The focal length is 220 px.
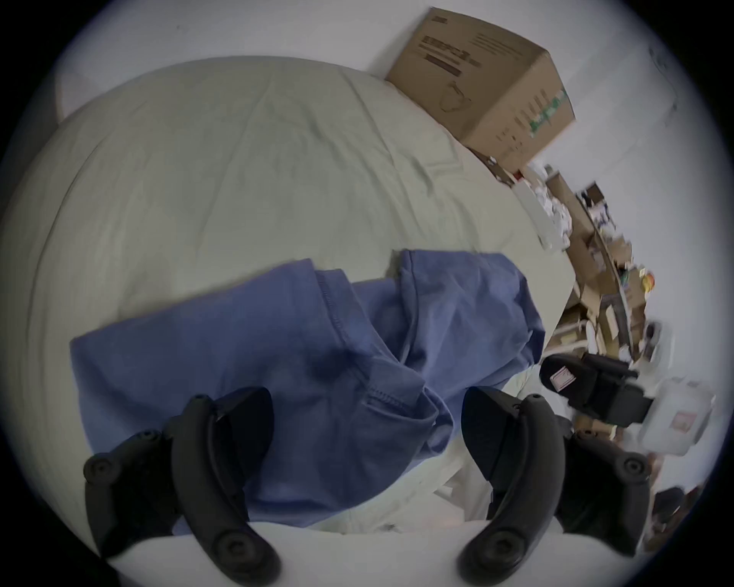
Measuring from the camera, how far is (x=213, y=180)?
0.16 m

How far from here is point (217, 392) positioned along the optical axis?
0.10m

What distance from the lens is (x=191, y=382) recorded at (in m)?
0.10

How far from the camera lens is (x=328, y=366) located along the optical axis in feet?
0.43

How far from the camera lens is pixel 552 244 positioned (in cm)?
53.1

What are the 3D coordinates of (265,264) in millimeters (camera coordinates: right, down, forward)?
(-79, -23, 155)

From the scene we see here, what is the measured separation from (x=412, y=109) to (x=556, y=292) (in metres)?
0.70

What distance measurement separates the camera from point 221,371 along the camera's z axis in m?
0.11

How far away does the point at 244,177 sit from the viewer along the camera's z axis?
0.17m

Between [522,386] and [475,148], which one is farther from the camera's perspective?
[475,148]

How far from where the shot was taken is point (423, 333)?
0.498ft

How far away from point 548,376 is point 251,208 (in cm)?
32.0

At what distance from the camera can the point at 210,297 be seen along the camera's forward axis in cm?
12.2

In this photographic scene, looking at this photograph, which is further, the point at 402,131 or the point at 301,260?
the point at 402,131

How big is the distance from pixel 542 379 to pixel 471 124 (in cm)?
75.8

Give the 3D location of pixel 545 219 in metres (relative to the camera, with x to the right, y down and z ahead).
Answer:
(0.600, -0.255, 0.544)

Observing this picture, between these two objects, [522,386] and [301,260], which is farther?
[522,386]

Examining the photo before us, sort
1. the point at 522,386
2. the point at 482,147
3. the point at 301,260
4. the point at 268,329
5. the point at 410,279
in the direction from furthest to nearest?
the point at 482,147, the point at 522,386, the point at 410,279, the point at 301,260, the point at 268,329

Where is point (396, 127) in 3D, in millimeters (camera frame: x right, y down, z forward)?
(61, -354, 369)

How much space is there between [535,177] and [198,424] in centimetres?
164.0

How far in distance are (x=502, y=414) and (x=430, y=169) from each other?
0.38m

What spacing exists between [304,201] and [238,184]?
70mm

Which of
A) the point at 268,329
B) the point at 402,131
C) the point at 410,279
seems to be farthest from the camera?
the point at 402,131
